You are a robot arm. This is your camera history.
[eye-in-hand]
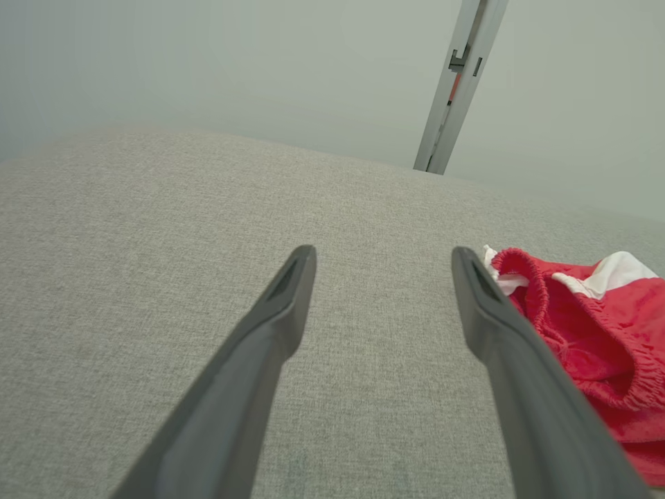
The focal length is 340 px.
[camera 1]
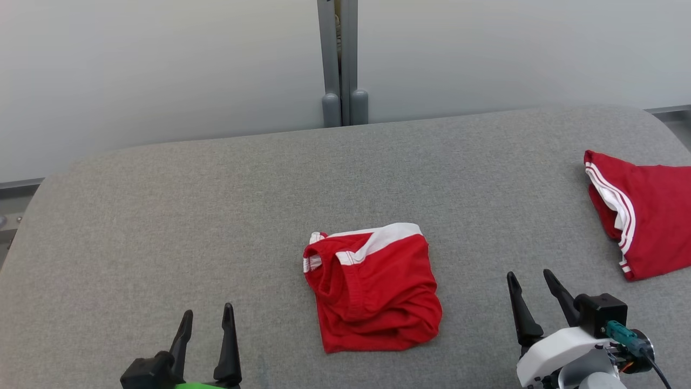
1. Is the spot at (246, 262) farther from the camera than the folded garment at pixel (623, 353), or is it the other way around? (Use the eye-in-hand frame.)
the spot at (246, 262)
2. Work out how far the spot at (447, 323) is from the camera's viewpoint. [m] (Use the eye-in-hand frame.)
0.231 meters
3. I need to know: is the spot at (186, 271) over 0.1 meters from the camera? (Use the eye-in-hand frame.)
yep
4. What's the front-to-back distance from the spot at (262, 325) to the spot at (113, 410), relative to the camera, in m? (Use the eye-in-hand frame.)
0.095 meters
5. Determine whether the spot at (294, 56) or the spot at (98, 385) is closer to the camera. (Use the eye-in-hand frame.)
the spot at (98, 385)
